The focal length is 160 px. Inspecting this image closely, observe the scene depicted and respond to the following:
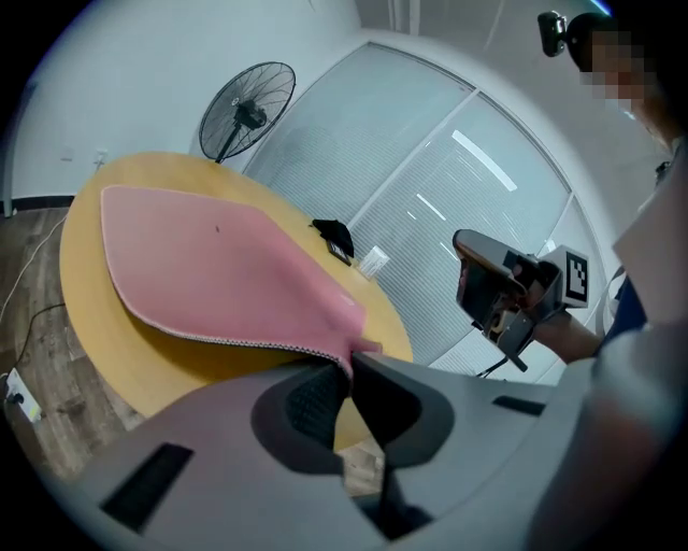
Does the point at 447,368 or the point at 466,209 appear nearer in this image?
the point at 466,209

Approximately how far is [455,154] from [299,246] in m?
1.13

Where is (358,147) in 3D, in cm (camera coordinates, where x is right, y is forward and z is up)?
(9.3, 89.8, 84.7)

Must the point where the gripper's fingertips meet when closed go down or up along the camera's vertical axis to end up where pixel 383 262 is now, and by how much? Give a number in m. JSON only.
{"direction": "up", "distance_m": 0.121}

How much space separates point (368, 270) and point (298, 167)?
0.92m

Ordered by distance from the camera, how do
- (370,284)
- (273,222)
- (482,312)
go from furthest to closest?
(370,284) → (273,222) → (482,312)

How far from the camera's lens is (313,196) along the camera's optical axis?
1.02 m

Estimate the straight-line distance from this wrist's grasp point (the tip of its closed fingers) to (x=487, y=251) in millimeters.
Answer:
182

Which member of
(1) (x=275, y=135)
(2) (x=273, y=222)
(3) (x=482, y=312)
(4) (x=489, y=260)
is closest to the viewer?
(4) (x=489, y=260)

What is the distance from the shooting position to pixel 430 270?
934mm

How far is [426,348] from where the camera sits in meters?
1.02

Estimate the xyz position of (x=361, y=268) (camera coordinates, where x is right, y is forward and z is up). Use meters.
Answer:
(0.078, 0.719, 0.038)

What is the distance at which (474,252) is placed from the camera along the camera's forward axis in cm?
15.8

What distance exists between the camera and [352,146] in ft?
2.97

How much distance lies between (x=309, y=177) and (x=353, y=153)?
1.107ft

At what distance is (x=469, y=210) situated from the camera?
2.662 feet

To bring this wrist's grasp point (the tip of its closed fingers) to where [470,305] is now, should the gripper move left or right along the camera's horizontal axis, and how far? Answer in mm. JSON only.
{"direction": "right", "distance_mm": 174}

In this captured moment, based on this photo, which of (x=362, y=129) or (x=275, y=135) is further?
(x=275, y=135)

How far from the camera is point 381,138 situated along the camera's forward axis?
2.800 feet

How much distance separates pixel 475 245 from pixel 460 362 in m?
1.28

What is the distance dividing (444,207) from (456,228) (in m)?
0.15

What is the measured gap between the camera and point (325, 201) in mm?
1014

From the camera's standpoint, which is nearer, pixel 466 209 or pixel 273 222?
pixel 273 222

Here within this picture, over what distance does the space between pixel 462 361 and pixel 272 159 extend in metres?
2.10

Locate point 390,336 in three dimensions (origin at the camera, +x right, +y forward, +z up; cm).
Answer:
(12.6, 41.7, -16.1)

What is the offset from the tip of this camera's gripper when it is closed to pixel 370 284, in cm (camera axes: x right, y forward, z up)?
(10.3, 57.4, 2.1)

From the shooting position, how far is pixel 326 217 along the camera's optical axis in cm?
102.9
